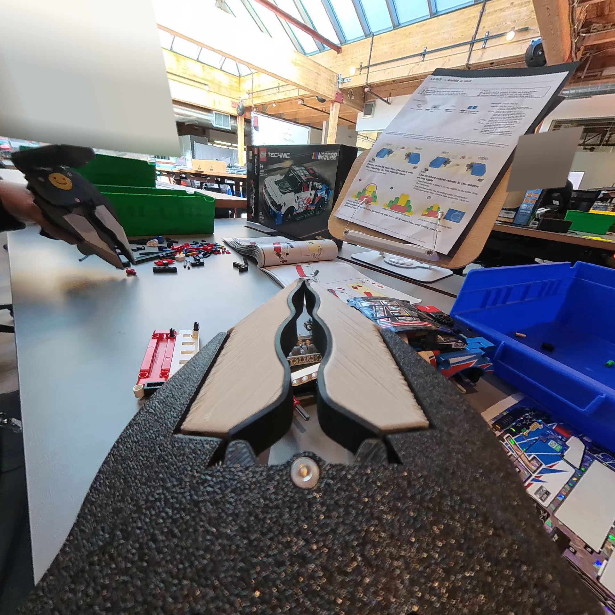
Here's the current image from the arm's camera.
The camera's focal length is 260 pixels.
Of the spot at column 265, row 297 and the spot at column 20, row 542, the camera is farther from the spot at column 265, row 297.
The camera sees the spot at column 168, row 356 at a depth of 25.4 centimetres.
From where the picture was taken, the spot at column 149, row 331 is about 30.1 centimetres away.
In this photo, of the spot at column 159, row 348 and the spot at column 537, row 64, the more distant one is the spot at column 537, row 64.
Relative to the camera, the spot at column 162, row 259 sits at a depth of 51.2 centimetres.
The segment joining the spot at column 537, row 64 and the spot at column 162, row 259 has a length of 686.9 centimetres.
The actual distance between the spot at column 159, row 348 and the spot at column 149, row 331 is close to 4.6 centimetres.
